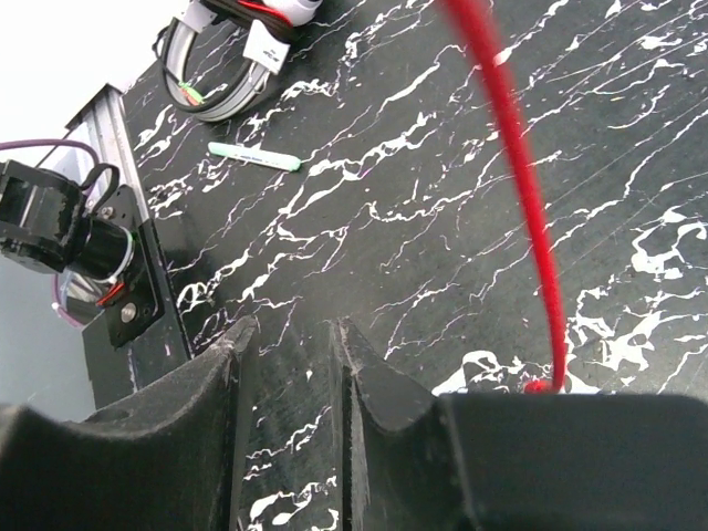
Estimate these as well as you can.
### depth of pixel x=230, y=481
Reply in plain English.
Estimated at 111 mm.

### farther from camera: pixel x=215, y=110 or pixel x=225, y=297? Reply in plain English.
It's pixel x=215, y=110.

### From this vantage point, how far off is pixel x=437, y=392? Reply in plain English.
Maybe 308 mm.

